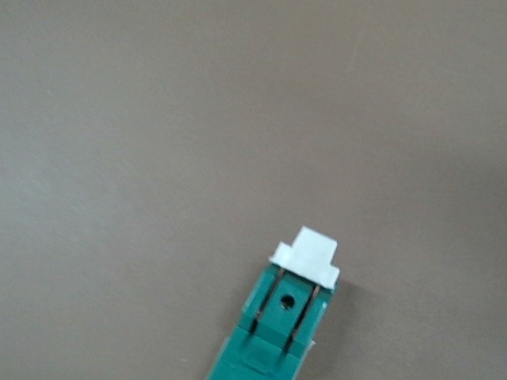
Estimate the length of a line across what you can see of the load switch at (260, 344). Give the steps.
Physical span ≈ 4.5 cm
Edges: (232, 330), (301, 365)
Apparent span = √((301 - 232)² + (365 - 330)²) = 77 px
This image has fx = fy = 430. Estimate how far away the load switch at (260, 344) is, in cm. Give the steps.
Depth = focal length · physical span / apparent span = 430 · 4.5 / 77 = 25.1 cm
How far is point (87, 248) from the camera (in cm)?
29.3
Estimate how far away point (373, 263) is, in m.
0.297
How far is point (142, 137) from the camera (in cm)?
31.7
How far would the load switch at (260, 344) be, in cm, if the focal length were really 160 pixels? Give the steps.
Depth = focal length · physical span / apparent span = 160 · 4.5 / 77 = 9.4 cm
